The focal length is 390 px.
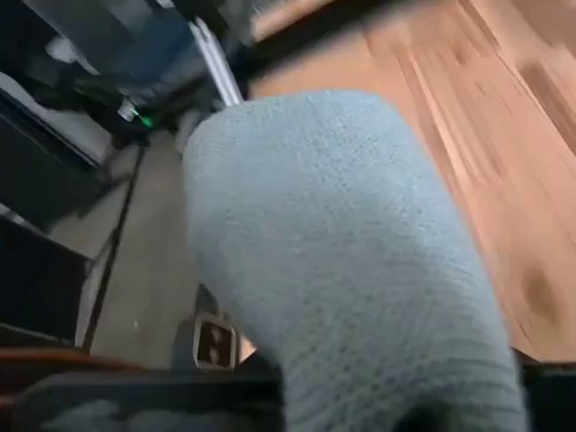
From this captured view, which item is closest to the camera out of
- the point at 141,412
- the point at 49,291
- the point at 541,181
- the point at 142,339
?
the point at 141,412

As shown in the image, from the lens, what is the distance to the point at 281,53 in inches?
23.52

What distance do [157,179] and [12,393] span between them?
183.7 centimetres

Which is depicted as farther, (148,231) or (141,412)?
(148,231)

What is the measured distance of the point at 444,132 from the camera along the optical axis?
0.36 m

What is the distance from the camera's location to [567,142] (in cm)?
29.2

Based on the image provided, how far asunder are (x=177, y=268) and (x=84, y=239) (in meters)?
1.03

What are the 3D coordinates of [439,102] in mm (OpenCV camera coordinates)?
(157, -118, 388)

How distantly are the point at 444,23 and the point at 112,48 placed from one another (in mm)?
2149

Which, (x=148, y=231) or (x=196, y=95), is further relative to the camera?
(x=148, y=231)

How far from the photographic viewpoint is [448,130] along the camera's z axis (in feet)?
1.20

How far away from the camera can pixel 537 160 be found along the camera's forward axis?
0.30 metres

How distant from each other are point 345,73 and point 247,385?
0.51m

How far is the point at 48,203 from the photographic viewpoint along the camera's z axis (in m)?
2.79

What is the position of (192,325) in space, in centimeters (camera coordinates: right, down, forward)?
(-7.8, 9.1, 33.2)

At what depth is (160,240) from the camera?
2.13 meters

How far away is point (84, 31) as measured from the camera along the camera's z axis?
204.7cm
